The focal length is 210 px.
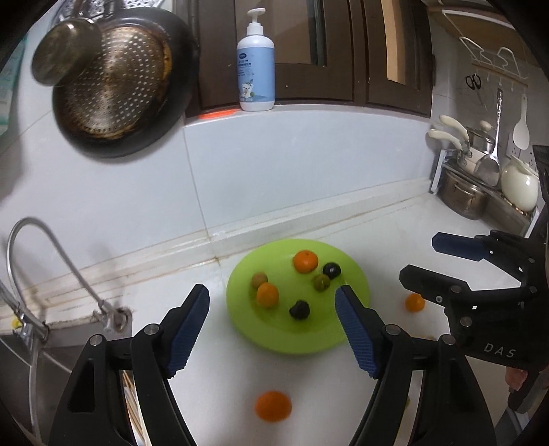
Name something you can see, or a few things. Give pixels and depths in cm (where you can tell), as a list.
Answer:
- curved faucet (48, 231)
- green plate (350, 264): 33.8 cm
- soap bottle (256, 65): 24.0 cm
- strainer pan (113, 86)

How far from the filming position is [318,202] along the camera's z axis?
0.429 m

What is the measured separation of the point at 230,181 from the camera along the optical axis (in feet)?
1.091

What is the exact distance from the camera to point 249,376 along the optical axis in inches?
8.64

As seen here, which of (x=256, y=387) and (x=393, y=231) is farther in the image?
(x=393, y=231)

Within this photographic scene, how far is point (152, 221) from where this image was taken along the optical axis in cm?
31.4

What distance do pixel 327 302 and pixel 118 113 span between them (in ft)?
1.263

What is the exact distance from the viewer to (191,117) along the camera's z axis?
0.290m

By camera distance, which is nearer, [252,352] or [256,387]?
[256,387]

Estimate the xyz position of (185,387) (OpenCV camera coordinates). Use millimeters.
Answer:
(-111, 200, 202)

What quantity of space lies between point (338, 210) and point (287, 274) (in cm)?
19.6

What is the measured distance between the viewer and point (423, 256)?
357mm

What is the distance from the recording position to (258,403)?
17.1cm

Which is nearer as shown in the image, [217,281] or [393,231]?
[217,281]

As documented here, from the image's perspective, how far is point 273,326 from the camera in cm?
27.0

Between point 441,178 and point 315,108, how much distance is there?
0.520 m

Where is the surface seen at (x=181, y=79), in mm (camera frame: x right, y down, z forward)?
(-111, -188, 191)

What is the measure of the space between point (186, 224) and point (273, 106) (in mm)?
249
